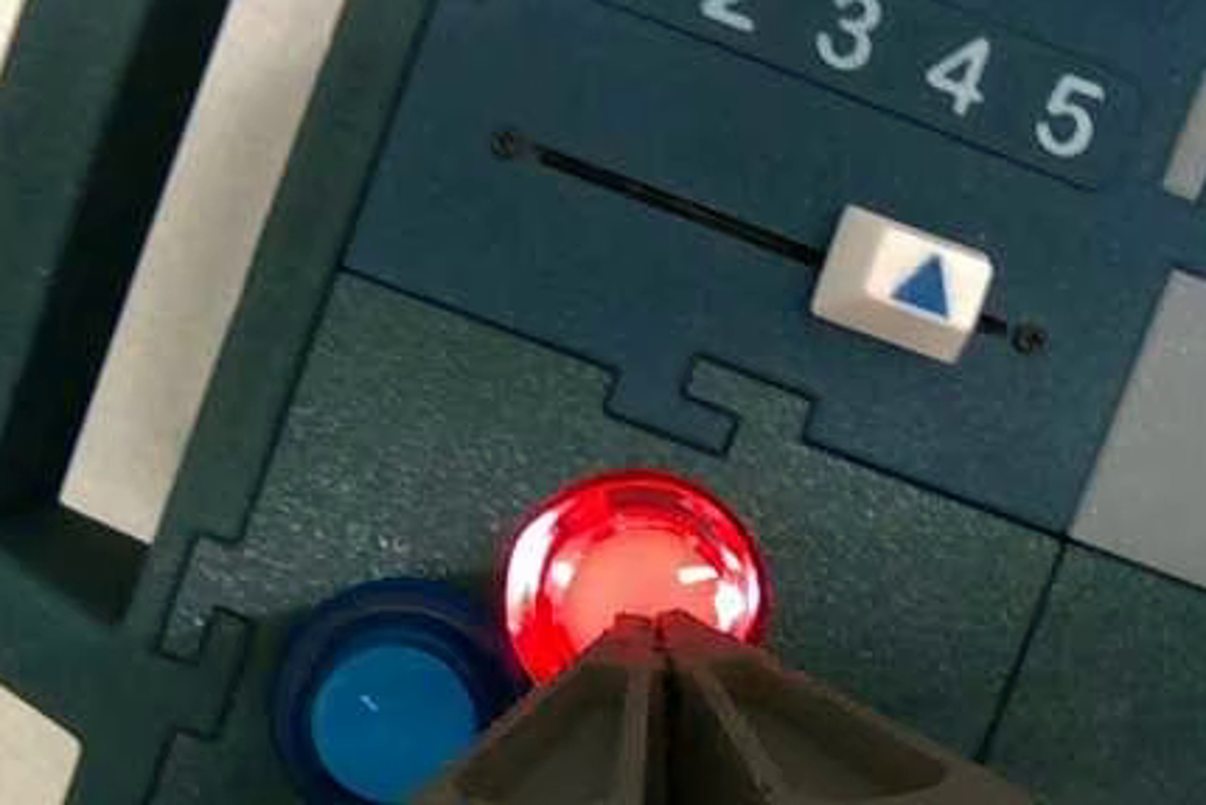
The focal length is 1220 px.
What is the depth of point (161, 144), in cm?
15.9
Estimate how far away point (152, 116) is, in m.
0.156
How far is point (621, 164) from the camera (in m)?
0.151
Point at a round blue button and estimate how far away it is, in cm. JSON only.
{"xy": [391, 713], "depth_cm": 14.6}
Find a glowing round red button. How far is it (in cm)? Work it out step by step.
Position in the image: (635, 573)
Endpoints: (501, 591), (755, 544)
Apparent size = √((755 − 501)² + (591 − 544)²) = 258 px
Actual size ≈ 3.2 cm
Distance from the camera = focal length × actual size ÷ apparent size = 1220 × 3.2 ÷ 258 = 15.1 cm
